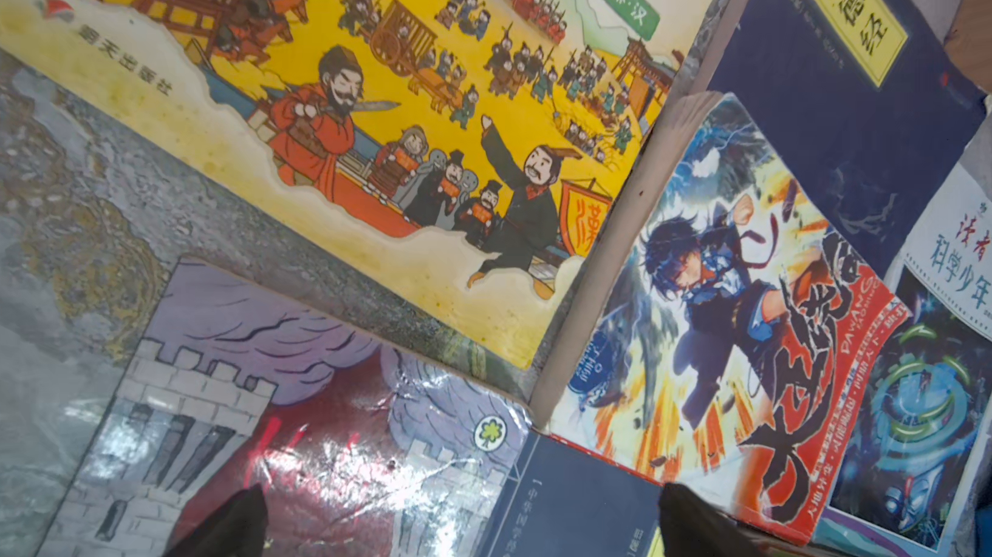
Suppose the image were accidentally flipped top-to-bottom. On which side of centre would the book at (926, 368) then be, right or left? right
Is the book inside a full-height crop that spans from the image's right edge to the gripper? yes
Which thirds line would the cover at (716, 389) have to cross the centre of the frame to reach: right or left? left
